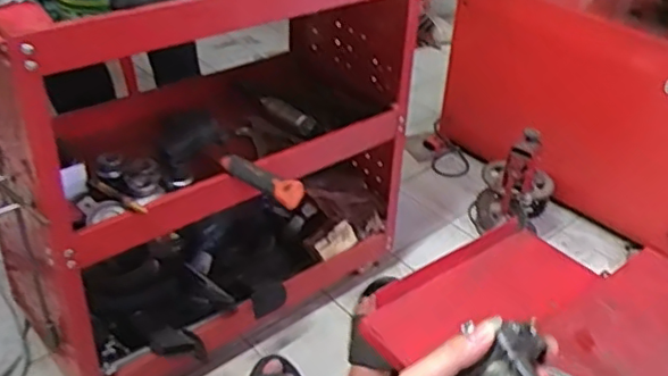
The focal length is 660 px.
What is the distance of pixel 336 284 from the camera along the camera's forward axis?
1.429 meters

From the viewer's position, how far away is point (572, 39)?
1.698m

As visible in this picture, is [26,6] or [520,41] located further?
[520,41]

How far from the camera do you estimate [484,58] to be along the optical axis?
5.918ft

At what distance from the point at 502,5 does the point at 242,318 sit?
106.7 centimetres

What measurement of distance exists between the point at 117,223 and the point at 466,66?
116.3cm

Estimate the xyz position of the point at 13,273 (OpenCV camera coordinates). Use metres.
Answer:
(-0.586, 0.154, 1.290)

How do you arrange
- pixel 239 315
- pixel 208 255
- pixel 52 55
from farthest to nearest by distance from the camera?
1. pixel 208 255
2. pixel 239 315
3. pixel 52 55

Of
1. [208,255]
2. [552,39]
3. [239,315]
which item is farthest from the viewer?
[552,39]

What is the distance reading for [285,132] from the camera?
1.268 meters

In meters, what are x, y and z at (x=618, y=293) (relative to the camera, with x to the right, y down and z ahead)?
(0.432, 0.160, 0.987)

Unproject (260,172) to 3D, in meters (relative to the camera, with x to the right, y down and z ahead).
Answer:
(-0.109, -0.025, 1.014)

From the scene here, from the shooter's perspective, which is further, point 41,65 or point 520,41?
point 520,41

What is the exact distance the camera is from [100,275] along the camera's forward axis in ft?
4.105

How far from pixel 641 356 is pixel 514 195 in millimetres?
635

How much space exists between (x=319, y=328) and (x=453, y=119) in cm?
80.4

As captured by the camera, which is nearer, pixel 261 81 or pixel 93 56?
pixel 93 56

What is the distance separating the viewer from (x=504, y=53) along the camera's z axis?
178.4 centimetres

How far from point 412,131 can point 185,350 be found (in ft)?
3.774

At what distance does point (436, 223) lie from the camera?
1.607m

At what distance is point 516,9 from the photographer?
1718 mm

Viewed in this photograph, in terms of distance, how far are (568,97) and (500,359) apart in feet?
4.844

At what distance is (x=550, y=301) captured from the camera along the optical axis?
0.978 metres
